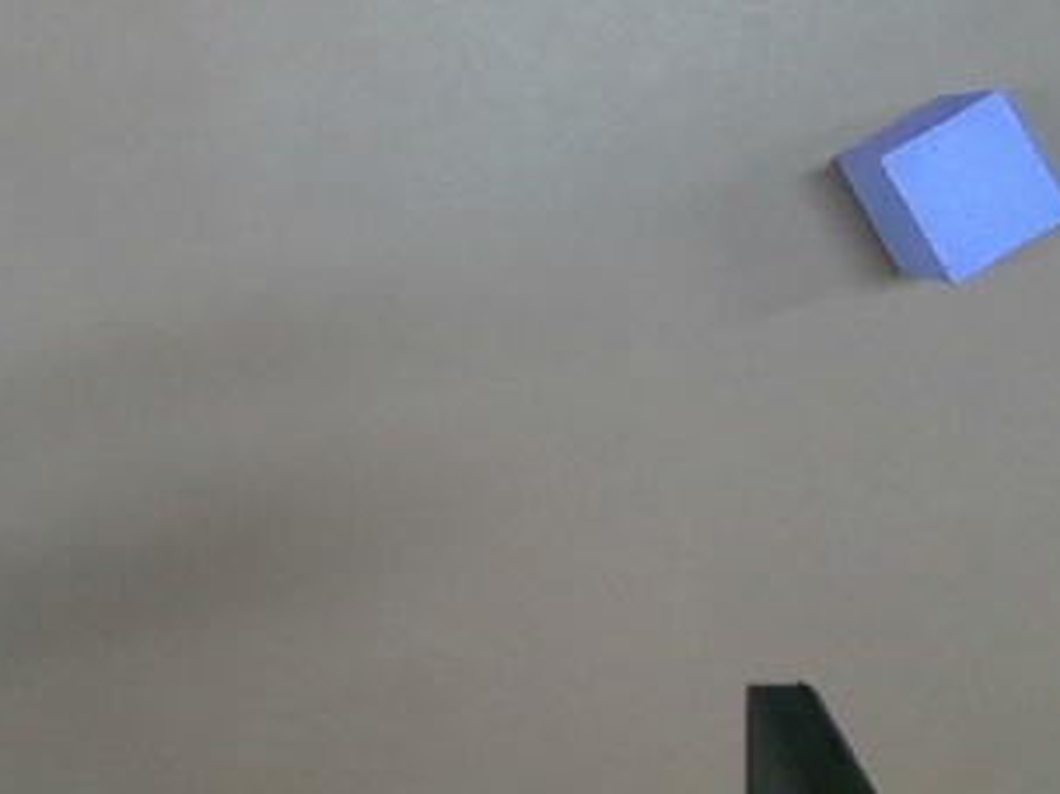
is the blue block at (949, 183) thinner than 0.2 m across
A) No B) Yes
B
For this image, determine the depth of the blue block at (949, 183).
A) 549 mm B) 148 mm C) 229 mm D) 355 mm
A
